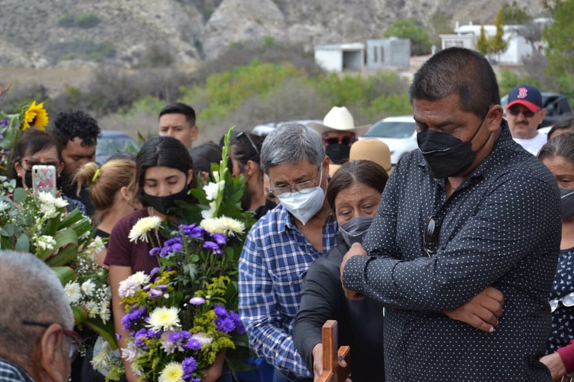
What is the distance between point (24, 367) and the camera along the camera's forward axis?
2.12 meters

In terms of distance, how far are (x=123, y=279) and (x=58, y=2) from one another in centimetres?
7657

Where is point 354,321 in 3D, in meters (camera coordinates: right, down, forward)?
(0.29, 0.55, 3.41)

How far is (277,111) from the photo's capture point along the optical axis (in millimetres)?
38031

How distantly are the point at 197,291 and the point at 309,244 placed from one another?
2.22 ft

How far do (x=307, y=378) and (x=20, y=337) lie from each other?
171cm

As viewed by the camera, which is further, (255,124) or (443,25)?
(443,25)

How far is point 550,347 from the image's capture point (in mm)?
3529

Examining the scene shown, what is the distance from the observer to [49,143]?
6004mm

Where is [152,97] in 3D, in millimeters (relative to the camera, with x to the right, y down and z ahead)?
(-8444, -5900, 50344)

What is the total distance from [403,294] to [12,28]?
2916 inches

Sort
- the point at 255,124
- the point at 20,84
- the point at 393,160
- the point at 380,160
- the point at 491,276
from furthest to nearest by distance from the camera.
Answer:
1. the point at 20,84
2. the point at 255,124
3. the point at 393,160
4. the point at 380,160
5. the point at 491,276

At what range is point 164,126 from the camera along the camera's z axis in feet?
23.9

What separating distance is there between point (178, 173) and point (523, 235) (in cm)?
259

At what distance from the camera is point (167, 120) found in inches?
287

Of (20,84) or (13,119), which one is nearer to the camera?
(13,119)

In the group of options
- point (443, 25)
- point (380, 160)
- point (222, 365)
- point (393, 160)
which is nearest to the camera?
point (222, 365)

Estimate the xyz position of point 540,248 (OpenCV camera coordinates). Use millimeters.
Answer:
(833, 188, 2633)

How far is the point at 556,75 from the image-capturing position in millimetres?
34031

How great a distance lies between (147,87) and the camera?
2037 inches

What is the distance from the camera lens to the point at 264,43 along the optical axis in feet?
203

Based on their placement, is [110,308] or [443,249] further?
[110,308]

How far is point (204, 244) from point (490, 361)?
194 cm
